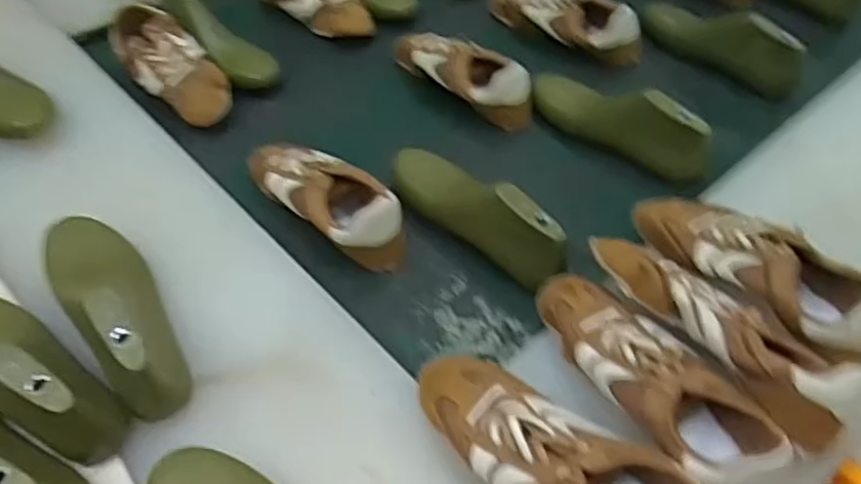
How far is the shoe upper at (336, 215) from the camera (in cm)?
75.5
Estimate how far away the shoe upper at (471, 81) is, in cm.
92.1
